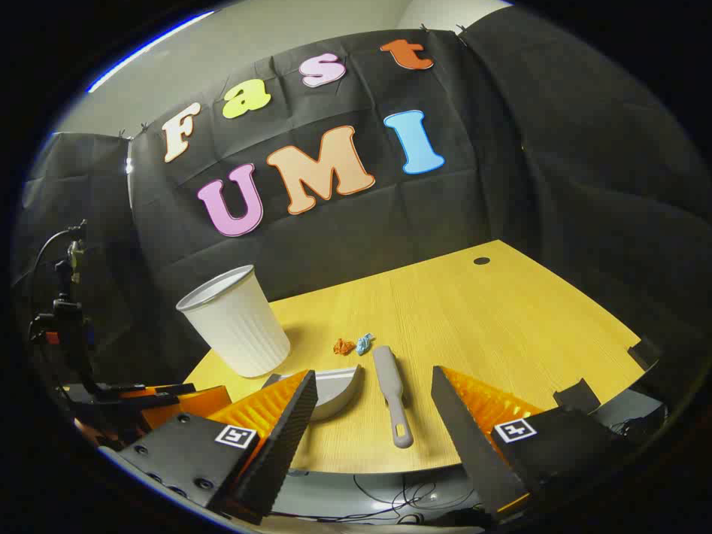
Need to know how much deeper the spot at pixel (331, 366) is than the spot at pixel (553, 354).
168 millimeters.

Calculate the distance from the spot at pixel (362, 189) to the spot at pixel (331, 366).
631 millimeters.

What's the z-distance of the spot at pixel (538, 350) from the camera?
292 millimeters.

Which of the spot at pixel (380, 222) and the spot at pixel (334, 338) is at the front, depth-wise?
The spot at pixel (334, 338).

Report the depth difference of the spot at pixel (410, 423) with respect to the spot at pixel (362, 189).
-543 millimeters.

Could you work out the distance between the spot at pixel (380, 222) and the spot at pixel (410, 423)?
709 millimeters.

